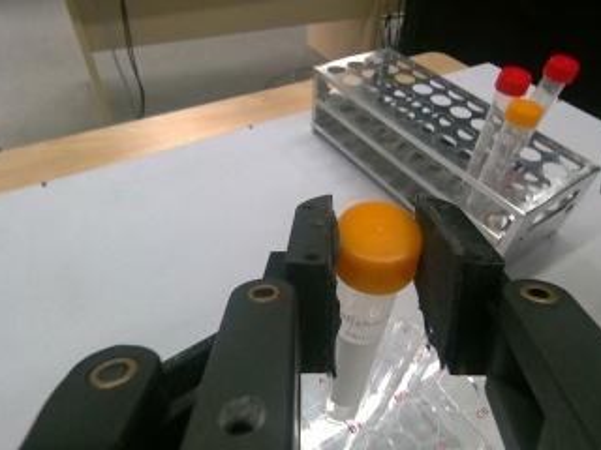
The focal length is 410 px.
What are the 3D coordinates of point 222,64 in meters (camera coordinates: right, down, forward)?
(-0.408, -0.851, 2.194)

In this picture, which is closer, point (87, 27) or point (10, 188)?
point (10, 188)

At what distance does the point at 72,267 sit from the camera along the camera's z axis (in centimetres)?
30.9

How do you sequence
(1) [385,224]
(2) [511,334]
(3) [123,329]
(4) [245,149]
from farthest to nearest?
(4) [245,149] → (3) [123,329] → (1) [385,224] → (2) [511,334]

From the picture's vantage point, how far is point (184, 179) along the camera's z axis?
384mm

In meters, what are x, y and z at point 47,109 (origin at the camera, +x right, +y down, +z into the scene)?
(-1.064, -0.490, 1.805)

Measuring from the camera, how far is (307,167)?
0.401 m

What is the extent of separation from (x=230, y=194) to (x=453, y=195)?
0.628ft

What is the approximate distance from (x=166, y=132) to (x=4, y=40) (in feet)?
8.060

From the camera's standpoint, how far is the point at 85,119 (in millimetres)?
1771

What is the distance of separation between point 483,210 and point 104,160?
36.8 cm

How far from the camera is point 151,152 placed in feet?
1.458

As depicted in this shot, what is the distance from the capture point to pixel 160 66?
2.149 metres

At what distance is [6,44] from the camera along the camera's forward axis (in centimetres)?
225.9

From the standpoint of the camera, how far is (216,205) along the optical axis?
1.179ft

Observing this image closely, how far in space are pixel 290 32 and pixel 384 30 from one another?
94.1 cm

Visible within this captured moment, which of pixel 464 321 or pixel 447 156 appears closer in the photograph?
pixel 464 321

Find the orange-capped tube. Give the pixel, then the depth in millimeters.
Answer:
(367,282), 96 millimeters
